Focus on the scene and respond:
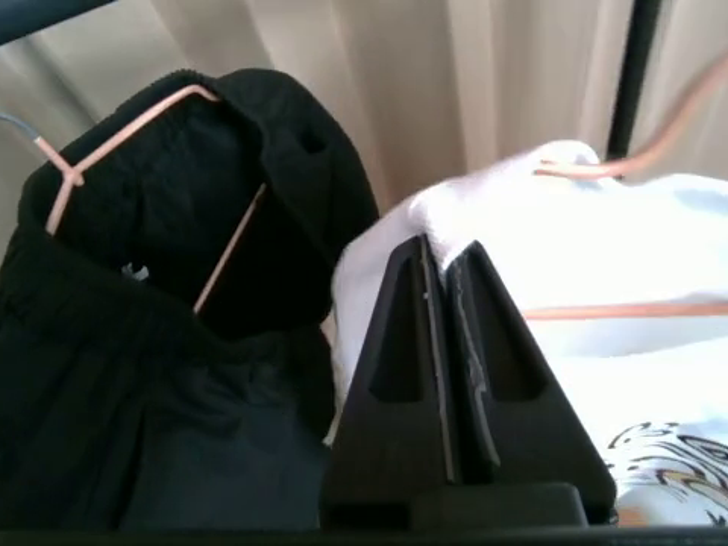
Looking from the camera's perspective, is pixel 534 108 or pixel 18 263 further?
pixel 534 108

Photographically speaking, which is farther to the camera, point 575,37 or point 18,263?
point 575,37

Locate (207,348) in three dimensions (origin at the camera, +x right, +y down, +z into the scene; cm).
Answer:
(-9.4, 4.5, 30.6)

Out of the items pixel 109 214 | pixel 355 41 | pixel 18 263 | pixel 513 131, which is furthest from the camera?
pixel 513 131

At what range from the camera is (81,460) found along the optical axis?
0.885 feet

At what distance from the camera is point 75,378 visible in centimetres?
26.3

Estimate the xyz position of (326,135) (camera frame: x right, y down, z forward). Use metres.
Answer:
(-0.033, -0.126, 0.457)

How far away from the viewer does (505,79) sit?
0.687 metres

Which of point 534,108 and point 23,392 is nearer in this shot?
point 23,392

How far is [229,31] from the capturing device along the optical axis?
1.766 ft

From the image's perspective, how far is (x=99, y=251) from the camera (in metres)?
0.325

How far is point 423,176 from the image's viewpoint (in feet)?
2.589

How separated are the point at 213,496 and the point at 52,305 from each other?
0.164 m

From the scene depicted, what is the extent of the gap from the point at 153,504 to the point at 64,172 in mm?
193

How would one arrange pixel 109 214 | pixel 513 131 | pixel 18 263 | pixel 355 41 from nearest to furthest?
pixel 18 263 → pixel 109 214 → pixel 355 41 → pixel 513 131

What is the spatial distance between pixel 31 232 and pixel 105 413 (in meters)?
0.104

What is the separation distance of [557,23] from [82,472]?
0.703 meters

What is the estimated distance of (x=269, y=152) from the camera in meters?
0.366

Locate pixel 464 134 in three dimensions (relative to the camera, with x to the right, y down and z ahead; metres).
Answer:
(0.155, -0.212, 0.744)

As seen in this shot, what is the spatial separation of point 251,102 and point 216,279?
13.6 centimetres

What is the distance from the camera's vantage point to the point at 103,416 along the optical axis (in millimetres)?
278

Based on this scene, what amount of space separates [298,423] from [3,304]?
0.748ft

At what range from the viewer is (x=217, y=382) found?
0.331 m
